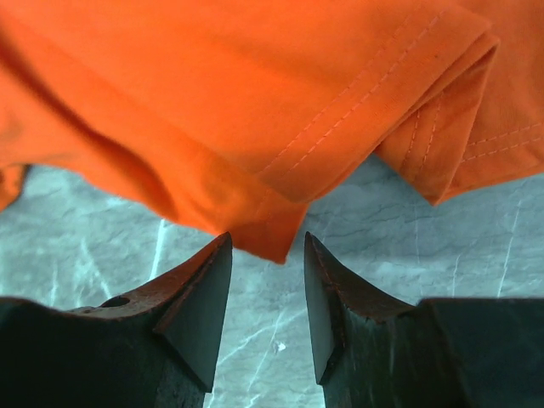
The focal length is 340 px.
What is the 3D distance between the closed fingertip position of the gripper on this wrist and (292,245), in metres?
0.017

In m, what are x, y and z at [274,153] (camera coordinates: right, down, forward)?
(-0.001, -0.017, 0.113)

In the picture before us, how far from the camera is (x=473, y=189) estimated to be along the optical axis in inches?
5.57

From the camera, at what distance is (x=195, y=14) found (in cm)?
9.6

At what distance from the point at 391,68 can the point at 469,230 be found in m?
0.091

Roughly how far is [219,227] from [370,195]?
0.068m

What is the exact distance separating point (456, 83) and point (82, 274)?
7.70 inches

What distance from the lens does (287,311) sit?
181mm

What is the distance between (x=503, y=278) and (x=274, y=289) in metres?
0.114

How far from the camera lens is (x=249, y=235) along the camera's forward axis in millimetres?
150

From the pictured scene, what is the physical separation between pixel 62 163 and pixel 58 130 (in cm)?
1.8

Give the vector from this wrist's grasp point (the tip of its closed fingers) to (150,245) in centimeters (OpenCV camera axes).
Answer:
(-5.9, 0.3, 1.8)

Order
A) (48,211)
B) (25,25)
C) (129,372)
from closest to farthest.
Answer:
(129,372) < (25,25) < (48,211)

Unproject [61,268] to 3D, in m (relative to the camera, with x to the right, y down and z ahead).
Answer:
(-0.117, 0.035, 0.178)

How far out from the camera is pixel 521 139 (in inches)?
5.04

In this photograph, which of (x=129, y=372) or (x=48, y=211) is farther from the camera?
(x=48, y=211)

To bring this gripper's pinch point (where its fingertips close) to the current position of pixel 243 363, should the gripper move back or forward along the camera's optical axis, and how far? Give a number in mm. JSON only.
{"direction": "forward", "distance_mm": 54}

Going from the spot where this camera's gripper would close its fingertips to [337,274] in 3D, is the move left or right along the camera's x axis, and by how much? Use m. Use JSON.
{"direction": "right", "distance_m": 0.022}

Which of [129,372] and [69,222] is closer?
[129,372]

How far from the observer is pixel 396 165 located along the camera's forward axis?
5.01 inches

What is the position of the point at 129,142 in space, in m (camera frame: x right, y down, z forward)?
(-0.055, -0.022, 0.122)

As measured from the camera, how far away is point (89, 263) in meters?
0.175

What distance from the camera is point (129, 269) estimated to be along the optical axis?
17.5 centimetres

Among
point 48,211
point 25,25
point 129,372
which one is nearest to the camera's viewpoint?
point 129,372

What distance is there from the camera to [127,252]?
0.170 m

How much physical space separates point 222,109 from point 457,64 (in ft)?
0.240

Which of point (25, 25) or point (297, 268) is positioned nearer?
point (25, 25)
